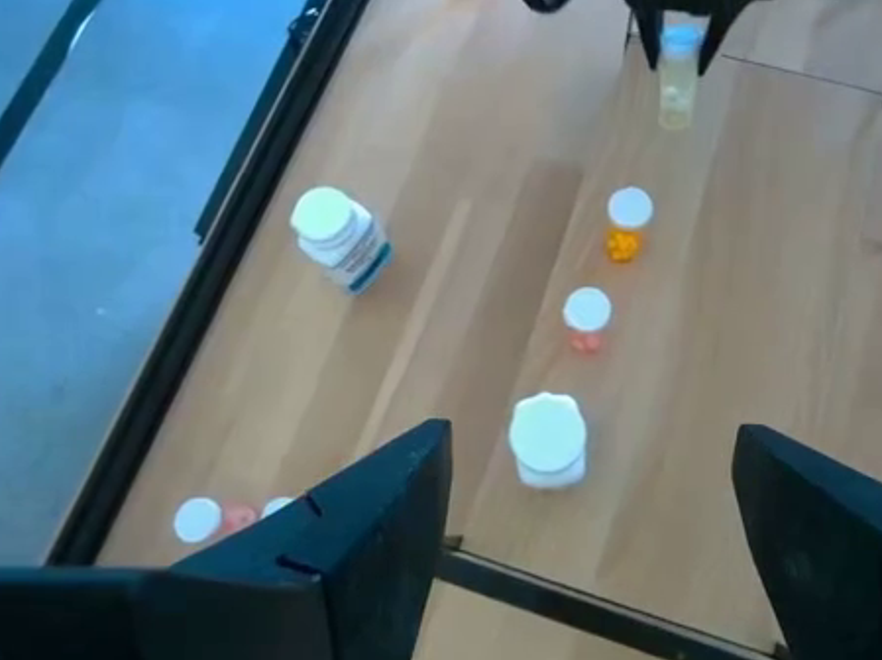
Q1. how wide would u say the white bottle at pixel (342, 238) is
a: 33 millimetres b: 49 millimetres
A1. b

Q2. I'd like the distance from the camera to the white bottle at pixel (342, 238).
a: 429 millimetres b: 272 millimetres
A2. a

